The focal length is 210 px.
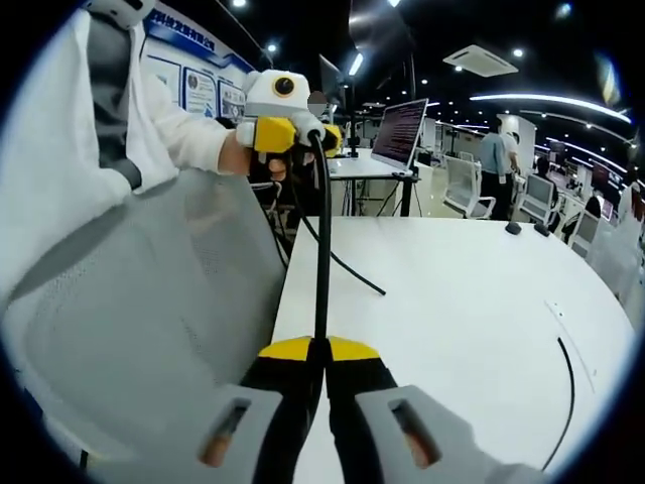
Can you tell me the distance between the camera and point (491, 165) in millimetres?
1876

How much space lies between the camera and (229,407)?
4.6 centimetres

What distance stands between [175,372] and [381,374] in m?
0.20

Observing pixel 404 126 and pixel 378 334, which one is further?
pixel 404 126

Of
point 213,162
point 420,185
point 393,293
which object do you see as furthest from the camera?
point 420,185

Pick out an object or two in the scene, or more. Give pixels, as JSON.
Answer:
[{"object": "cable", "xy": [323, 253]}]

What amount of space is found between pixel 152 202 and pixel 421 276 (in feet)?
1.52

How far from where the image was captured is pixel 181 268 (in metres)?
0.21

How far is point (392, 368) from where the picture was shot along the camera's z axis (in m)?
0.23

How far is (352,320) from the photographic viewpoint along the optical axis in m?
0.31

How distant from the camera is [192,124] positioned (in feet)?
0.82

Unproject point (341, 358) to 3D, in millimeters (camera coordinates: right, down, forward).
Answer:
(8, 53, 87)

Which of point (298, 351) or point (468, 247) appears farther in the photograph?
point (468, 247)

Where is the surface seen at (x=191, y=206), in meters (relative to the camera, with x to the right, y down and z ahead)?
(-0.181, -0.051, 0.250)

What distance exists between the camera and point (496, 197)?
1969 millimetres

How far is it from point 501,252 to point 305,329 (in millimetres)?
570

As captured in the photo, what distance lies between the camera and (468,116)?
4242mm

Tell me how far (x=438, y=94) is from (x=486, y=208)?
4270 mm
